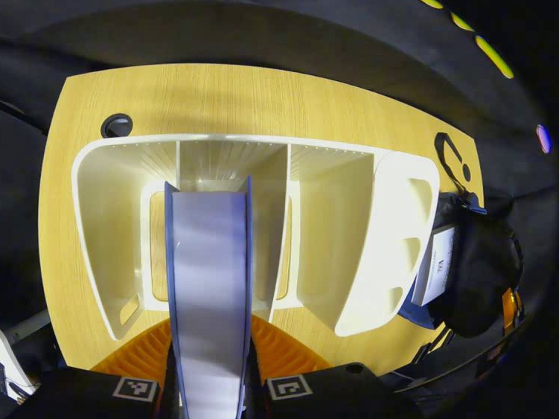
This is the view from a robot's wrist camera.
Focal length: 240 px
Query: camera to the surface at (85,301) distance pls
A rough figure will do.
Result: About 273 millimetres
Query: camera to the surface at (199,394) distance pls
A rough figure will do.
Result: About 93 millimetres
Query: camera to the cream bookshelf @ (335,245) distance pls
A rough figure will do.
Result: About 277 millimetres
Query: camera to the surface at (304,280) distance pls
A rough figure will do.
Result: About 367 millimetres
Query: camera to the surface at (387,318) distance pls
A rough figure will do.
Result: About 265 millimetres
Query: camera to the surface at (322,129) distance pls
A rough figure will do.
Result: About 403 millimetres
